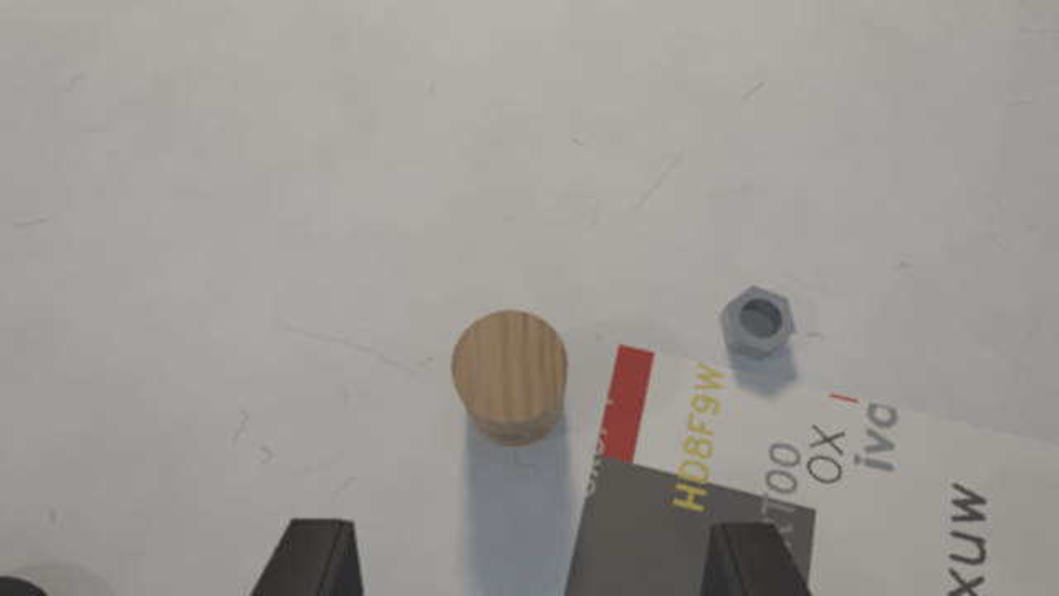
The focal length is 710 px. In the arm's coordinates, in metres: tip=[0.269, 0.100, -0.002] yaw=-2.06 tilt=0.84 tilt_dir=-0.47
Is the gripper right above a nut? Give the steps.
Nut: pixel (765, 307)
Going straight down, the gripper lands at: (537, 564)
Gap right in the picture ≈ 0.071 m
Gap up in the picture ≈ 0.077 m
Picture right, in the arm's axes = (cos(yaw), sin(yaw)) = (cos(-2.06), sin(-2.06)) = (-0.470, -0.883)
Picture up, in the arm's axes = (-sin(yaw), cos(yaw)) = (0.883, -0.470)
Move = gap right · picture right + gap up · picture up = 0.071 · (-0.470, -0.883) + 0.077 · (0.883, -0.470) = (0.035, -0.099) m
New position = tip + move = (0.269, 0.100) + (0.035, -0.099) = (0.304, 0.001) m
Distance to move = √(0.035² + (-0.099)²) = 0.105 m
Lined up (within 0.02 m)? 0.105 ≥ 0.02, so no
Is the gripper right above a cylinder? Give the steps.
Cylinder: pixel (512, 376)
Going straight down, the gripper lands at: (537, 564)
Gap right in the picture ≈ -0.006 m
Gap up in the picture ≈ 0.045 m
Picture right, in the arm's axes = (cos(yaw), sin(yaw)) = (cos(-2.06), sin(-2.06)) = (-0.470, -0.883)
Picture up, in the arm's axes = (-sin(yaw), cos(yaw)) = (0.883, -0.470)
Move = gap right · picture right + gap up · picture up = -0.006 · (-0.470, -0.883) + 0.045 · (0.883, -0.470) = (0.043, -0.016) m
New position = tip + move = (0.269, 0.100) + (0.043, -0.016) = (0.312, 0.084) m
Distance to move = √(0.043² + (-0.016)²) = 0.046 m
Lined up (within 0.02 m)? 0.046 ≥ 0.02, so no
